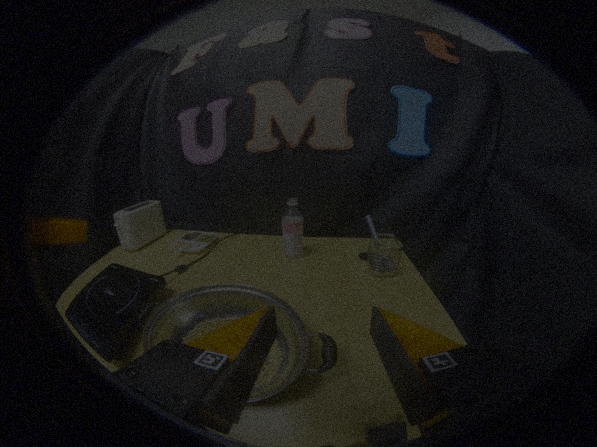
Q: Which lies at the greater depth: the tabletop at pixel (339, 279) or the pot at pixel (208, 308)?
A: the tabletop
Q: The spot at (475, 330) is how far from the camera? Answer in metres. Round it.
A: 0.50 meters
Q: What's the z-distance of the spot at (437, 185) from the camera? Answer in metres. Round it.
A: 0.59 meters
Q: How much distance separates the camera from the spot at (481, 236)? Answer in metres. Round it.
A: 0.57 meters
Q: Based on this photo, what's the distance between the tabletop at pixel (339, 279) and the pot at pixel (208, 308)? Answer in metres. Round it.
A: 0.33 meters
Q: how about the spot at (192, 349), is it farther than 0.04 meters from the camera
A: yes
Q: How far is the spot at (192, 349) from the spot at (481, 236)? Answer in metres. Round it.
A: 0.94 meters
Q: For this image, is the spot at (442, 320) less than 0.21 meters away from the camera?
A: no
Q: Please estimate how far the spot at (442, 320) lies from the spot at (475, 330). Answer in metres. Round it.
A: 0.61 meters
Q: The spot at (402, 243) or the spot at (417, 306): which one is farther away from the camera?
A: the spot at (402, 243)
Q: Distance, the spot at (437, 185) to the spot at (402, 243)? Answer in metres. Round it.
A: 0.29 meters
